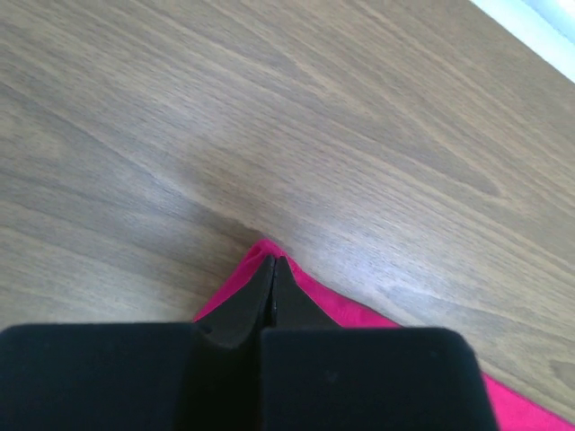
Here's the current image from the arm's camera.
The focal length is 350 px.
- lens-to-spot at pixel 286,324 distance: 77 millimeters
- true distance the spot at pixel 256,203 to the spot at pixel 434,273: 100 millimeters
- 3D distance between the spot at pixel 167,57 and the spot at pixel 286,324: 125 millimeters
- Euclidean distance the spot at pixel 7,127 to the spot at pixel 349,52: 147 millimeters
